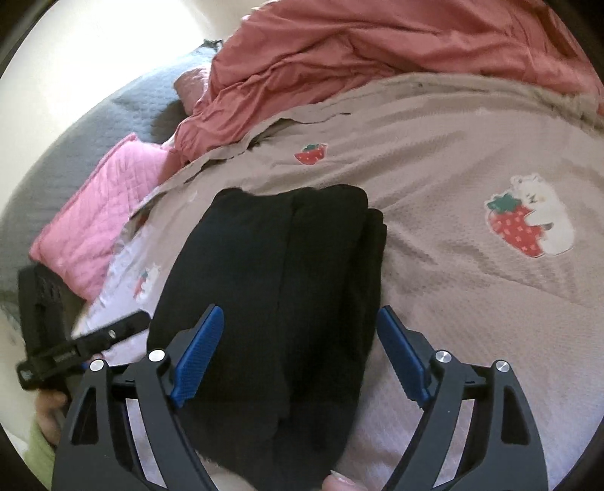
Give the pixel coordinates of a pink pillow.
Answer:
(101, 204)

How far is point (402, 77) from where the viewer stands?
0.290 m

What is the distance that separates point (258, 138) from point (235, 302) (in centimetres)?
42.7

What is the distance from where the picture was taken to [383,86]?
1.041ft

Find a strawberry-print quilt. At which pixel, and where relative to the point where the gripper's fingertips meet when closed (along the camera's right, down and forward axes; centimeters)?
[471,159], offset (18.4, -13.3, 5.6)

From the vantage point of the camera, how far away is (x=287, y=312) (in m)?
0.133

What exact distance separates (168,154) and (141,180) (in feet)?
0.472

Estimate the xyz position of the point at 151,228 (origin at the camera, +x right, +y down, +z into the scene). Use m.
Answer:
(-0.397, -0.053, 0.523)

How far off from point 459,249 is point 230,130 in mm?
539

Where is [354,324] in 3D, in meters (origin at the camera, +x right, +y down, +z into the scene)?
(0.033, 0.046, 0.134)

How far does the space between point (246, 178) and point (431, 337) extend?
361mm

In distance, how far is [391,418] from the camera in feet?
0.341

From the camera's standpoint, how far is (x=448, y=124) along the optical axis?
228mm

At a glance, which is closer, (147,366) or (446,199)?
(147,366)

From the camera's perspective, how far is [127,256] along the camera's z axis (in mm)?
517

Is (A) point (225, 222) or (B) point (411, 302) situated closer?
(B) point (411, 302)

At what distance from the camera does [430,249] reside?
0.536ft

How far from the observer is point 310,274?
14.3 cm
